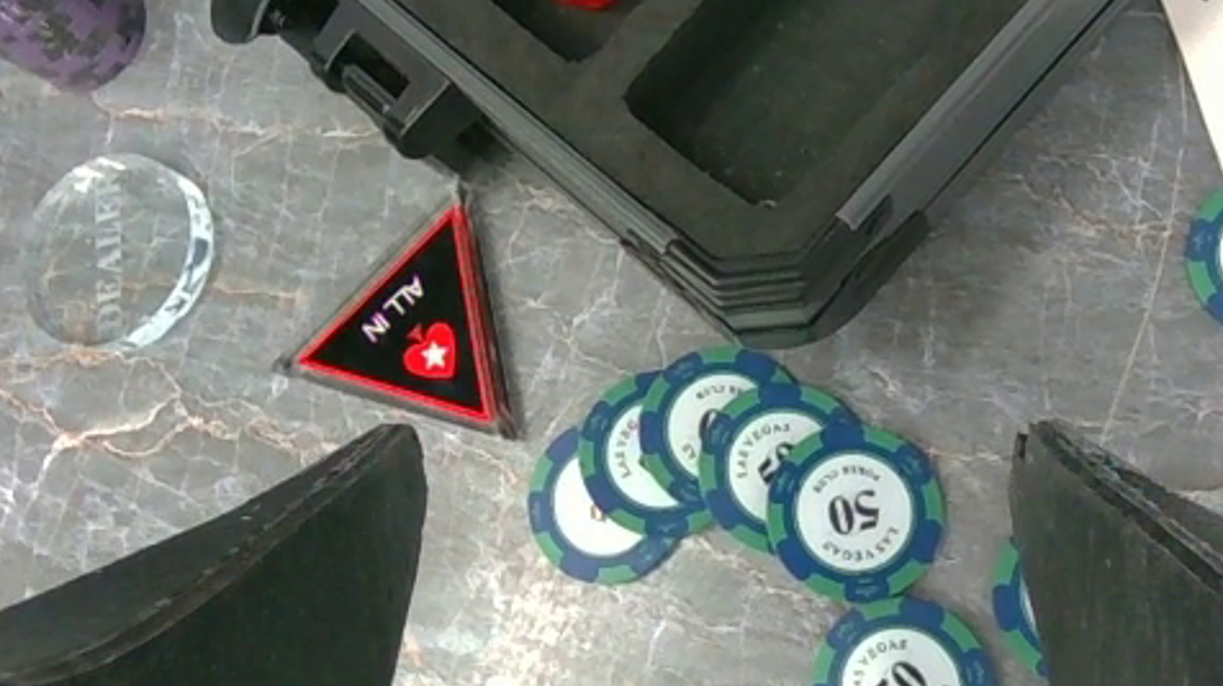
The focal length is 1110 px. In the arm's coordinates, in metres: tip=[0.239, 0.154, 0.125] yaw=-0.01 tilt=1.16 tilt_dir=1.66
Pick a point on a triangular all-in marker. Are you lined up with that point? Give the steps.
Triangular all-in marker: at (409, 327)
Where the gripper would land if it went straight down: (822, 513)
Offset right in the image ≈ -0.106 m
Offset up in the image ≈ 0.049 m
Image right, in the arm's axes = (cos(yaw), sin(yaw)) = (cos(-0.01), sin(-0.01)) = (1.000, -0.010)
Image up, in the arm's axes = (-sin(yaw), cos(yaw)) = (0.010, 1.000)
Move = offset right × image right + offset up × image up = -0.106 × (1.000, -0.010) + 0.049 × (0.010, 1.000) = (-0.106, 0.050) m
Goal = tip + move = (0.239, 0.154) + (-0.106, 0.050) = (0.133, 0.204) m
Distance to move = √((-0.106)² + 0.050²) = 0.117 m
Lined up (within 0.02 m)? 0.117 ≥ 0.02, so no
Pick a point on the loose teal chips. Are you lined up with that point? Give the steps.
Loose teal chips: at (851, 507)
Where the gripper would land if it went straight down: (822, 513)
Offset right in the image ≈ 0.006 m
Offset up in the image ≈ 0.001 m
Image right, in the arm's axes = (cos(yaw), sin(yaw)) = (cos(-0.01), sin(-0.01)) = (1.000, -0.010)
Image up, in the arm's axes = (-sin(yaw), cos(yaw)) = (0.010, 1.000)
Move = offset right × image right + offset up × image up = 0.006 × (1.000, -0.010) + 0.001 × (0.010, 1.000) = (0.006, 0.001) m
Goal = tip + move = (0.239, 0.154) + (0.006, 0.001) = (0.245, 0.155) m
Distance to move = √(0.006² + 0.001²) = 0.006 m
Lined up (within 0.02 m)? 0.006 < 0.02, so yes
